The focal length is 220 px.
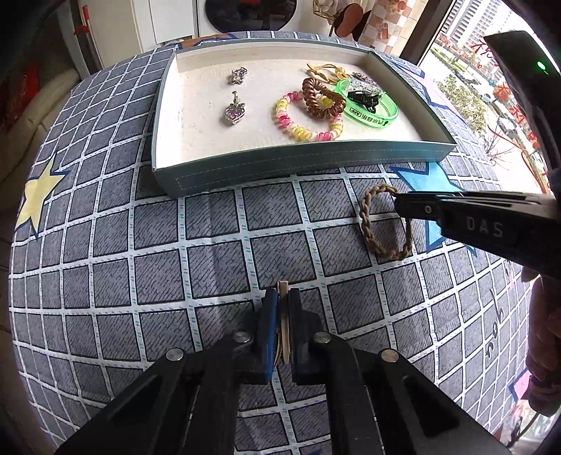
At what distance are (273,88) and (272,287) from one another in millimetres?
201

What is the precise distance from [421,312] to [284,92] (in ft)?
0.798

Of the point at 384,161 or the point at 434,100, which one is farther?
the point at 434,100

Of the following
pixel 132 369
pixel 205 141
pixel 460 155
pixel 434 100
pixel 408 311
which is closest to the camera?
pixel 132 369

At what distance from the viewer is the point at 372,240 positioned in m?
0.148

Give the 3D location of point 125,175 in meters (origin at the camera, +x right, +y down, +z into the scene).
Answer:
(-0.135, -0.055, 0.144)

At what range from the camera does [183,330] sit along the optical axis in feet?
0.382

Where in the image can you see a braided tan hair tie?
(382, 224)

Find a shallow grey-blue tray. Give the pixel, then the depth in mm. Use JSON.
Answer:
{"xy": [298, 164], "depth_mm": 148}

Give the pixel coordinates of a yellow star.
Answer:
(38,195)

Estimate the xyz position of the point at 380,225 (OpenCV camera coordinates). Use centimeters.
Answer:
(7.6, -1.1, 15.7)

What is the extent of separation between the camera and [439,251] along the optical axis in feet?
0.522

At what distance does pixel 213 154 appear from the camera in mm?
156

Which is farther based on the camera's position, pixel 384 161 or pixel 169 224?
pixel 384 161

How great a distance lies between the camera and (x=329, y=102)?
17.9 centimetres

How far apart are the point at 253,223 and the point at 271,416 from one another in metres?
0.131

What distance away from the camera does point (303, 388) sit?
114mm

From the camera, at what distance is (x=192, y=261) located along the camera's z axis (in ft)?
0.430

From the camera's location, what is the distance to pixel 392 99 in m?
0.221

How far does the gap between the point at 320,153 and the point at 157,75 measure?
264 mm
